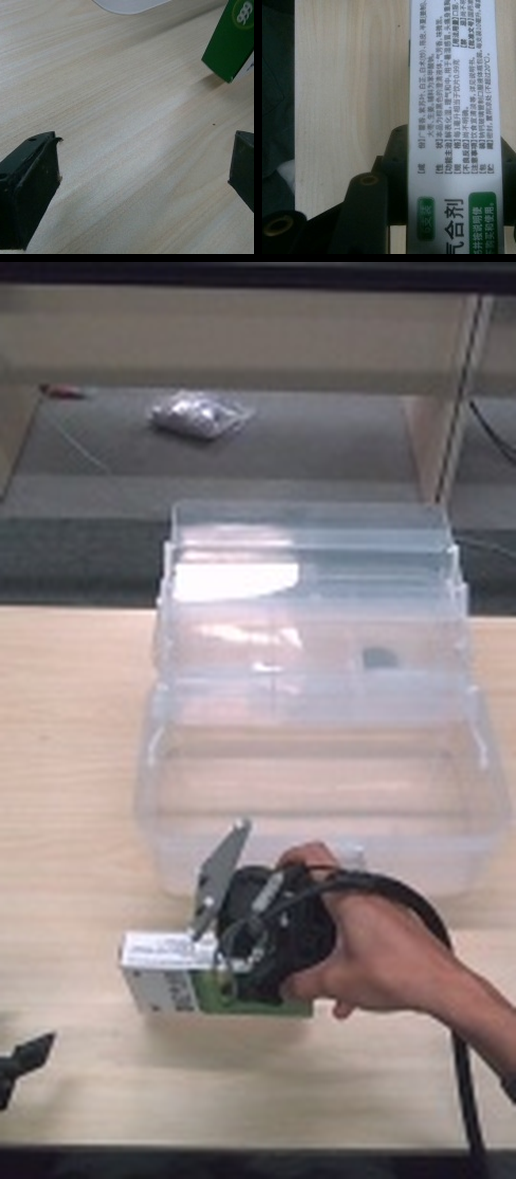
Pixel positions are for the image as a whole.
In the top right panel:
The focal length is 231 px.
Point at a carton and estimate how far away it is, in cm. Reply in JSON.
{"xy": [452, 95], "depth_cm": 7.5}
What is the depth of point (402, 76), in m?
0.186
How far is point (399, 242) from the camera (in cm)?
15.7
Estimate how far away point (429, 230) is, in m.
0.069
